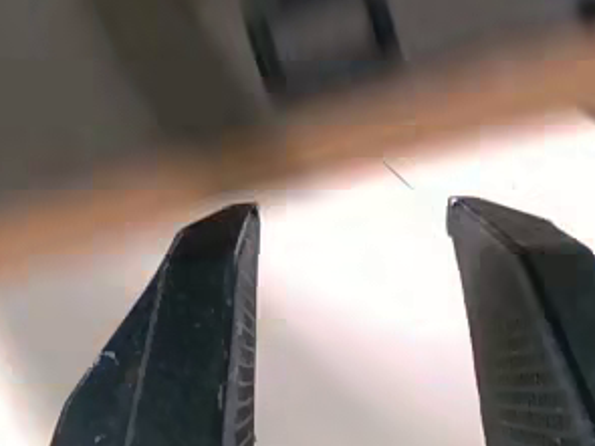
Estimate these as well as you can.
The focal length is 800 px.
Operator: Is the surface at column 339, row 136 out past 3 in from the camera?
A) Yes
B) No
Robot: A
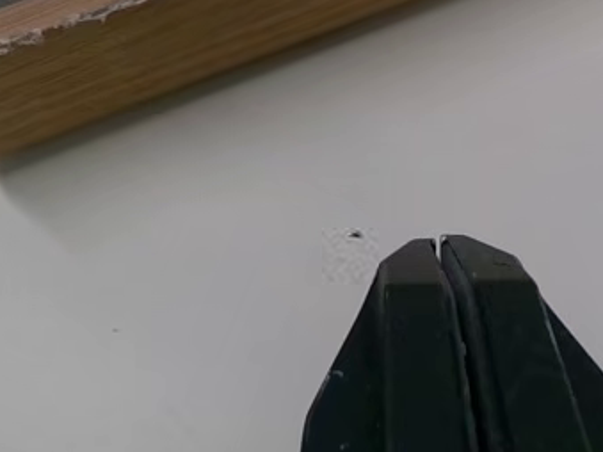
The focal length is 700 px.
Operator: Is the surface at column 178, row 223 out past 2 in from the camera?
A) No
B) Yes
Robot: B
